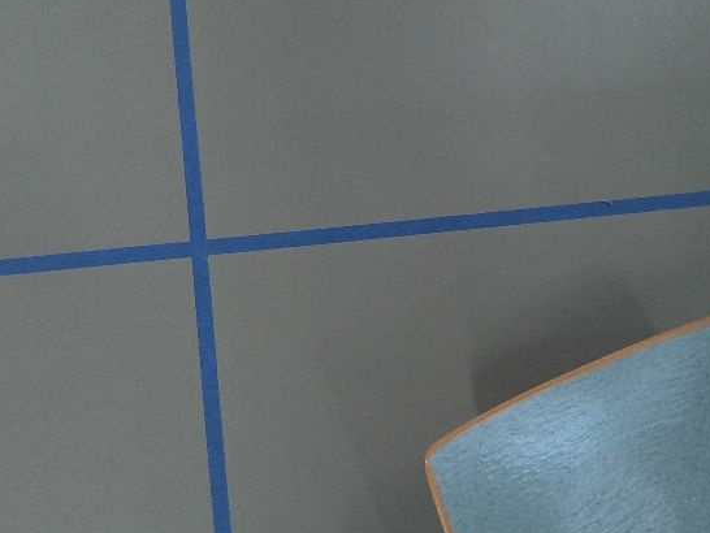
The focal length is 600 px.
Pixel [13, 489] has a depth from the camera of 0.365 meters.
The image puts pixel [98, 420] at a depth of 0.370 meters.
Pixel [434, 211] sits 0.390 meters from the camera.
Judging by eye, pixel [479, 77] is 0.398 meters from the camera.
